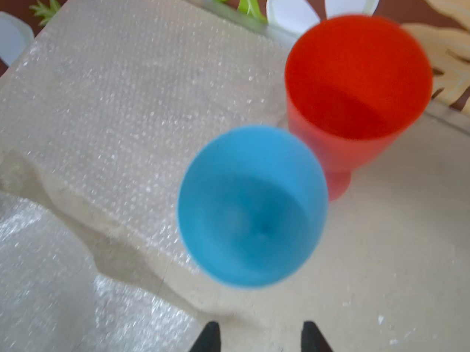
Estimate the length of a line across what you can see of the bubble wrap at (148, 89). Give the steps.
Real span ≈ 30.8 cm
Edge pixels: (81, 195), (201, 8)
Span in the image = √((201 − 81)² + (195 − 8)²) = 222 px
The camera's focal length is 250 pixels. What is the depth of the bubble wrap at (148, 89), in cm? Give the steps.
Depth = focal length × real span ÷ span in the image = 250 × 30.8 ÷ 222 = 34.7 cm
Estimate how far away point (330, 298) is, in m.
0.272
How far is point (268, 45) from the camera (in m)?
0.357
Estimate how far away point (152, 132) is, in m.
0.339
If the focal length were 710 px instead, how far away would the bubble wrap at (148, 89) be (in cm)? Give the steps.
Depth = focal length × real span ÷ span in the image = 710 × 30.8 ÷ 222 = 98.5 cm
